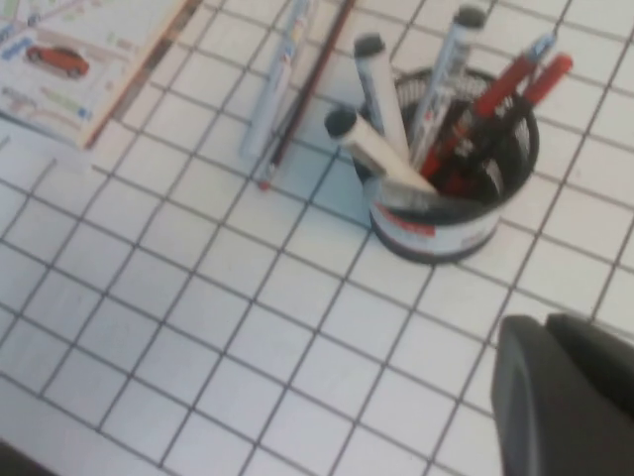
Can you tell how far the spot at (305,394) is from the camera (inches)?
14.5 inches.

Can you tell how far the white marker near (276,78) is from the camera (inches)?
17.3 inches.

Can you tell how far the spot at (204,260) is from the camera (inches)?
16.0 inches.

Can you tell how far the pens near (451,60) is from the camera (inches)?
11.1 inches.

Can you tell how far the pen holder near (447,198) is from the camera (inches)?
11.6 inches.

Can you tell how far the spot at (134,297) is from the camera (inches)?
16.0 inches.

